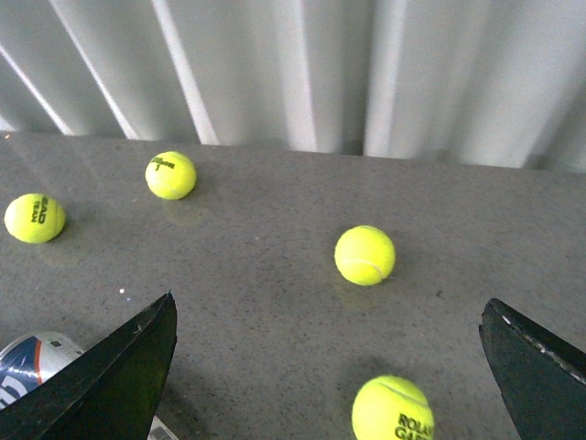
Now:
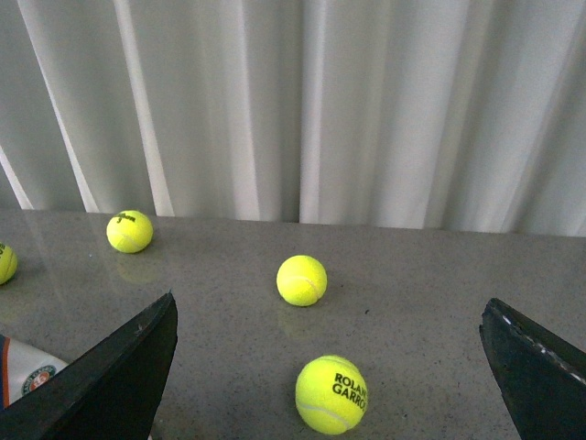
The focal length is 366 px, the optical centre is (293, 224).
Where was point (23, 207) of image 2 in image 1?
[63, 132]
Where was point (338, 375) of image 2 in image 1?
[402, 416]
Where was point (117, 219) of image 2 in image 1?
[155, 166]
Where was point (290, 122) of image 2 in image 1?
[358, 30]
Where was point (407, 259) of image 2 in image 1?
[496, 217]
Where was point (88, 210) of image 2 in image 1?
[128, 137]
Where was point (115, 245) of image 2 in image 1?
[157, 193]
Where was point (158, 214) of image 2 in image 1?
[202, 142]
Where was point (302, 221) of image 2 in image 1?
[368, 153]
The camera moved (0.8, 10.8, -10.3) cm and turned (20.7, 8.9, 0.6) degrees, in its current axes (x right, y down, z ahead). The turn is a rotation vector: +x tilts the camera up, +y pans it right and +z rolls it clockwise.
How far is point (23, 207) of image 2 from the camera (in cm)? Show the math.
Match in image 1: (63, 132)
Lens distortion: small
With the camera's turn undone = (63, 132) rotated by (-20.7, -8.9, -0.6) degrees = (-19, 267)
Parallax in y = 267 − 207 = 60 px
Pixels from centre = 267 − 224 = 43 px
Depth = (focal length × move down − pixels from centre × move ahead) / parallax = (366 × 10.8 − 43 × (-10.3)) / 60 = (3952.8 − (-442.9)) / 60 = 4395.7 / 60 = 73.3 cm
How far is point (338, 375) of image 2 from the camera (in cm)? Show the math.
Match in image 1: (402, 416)
Lens distortion: small
With the camera's turn undone = (402, 416) rotated by (-20.7, -8.9, -0.6) degrees = (370, 620)
Parallax in y = 620 − 375 = 245 px
Pixels from centre = 620 − 224 = 396 px
Depth = (focal length × move down − pixels from centre × move ahead) / parallax = (366 × 10.8 − 396 × (-10.3)) / 245 = (3952.8 − (-4078.8)) / 245 = 8031.6 / 245 = 32.8 cm
